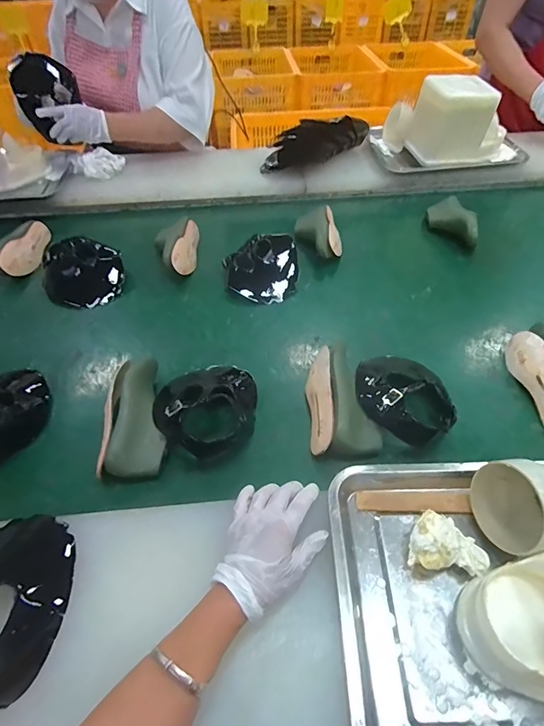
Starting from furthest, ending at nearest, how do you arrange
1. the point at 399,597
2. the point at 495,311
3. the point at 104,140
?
the point at 104,140 > the point at 495,311 > the point at 399,597

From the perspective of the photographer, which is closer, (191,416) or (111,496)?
(111,496)

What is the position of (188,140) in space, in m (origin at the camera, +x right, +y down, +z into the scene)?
(-0.235, -0.627, 1.198)

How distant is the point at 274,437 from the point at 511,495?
1.007 ft

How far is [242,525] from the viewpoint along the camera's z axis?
1.404ft

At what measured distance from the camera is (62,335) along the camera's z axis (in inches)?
30.25

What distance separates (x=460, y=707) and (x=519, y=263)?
2.765 ft

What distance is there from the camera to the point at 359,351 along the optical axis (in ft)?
2.36

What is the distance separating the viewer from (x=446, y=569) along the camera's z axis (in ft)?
1.36

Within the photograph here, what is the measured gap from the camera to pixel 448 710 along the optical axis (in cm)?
33.0

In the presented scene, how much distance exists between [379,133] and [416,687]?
4.167 feet

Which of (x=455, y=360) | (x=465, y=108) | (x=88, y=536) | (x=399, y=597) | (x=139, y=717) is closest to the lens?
(x=139, y=717)

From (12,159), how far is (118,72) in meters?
0.34

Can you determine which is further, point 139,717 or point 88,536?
point 88,536

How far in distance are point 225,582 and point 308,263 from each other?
673 millimetres

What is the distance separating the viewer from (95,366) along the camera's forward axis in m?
0.70

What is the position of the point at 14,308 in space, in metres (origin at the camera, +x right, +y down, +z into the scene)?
(-0.540, -0.113, 0.881)

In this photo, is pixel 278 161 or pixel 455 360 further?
pixel 278 161

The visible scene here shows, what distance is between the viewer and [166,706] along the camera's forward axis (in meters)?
0.31

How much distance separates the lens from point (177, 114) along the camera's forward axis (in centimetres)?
110.7

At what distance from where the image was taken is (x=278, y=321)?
2.523 feet

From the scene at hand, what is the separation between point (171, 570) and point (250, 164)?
39.67 inches

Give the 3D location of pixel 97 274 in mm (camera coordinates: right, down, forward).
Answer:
(-358, -180, 864)
